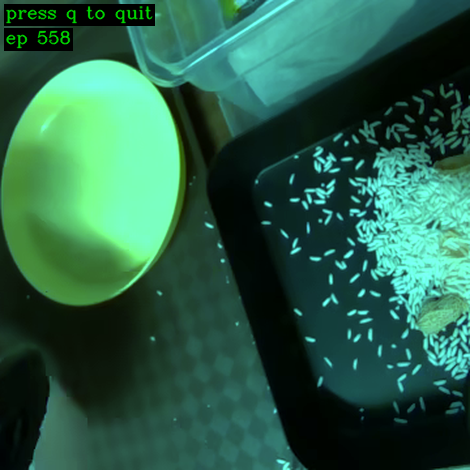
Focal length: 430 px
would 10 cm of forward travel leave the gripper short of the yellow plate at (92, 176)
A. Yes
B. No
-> A
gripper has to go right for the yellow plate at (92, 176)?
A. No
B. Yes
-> A
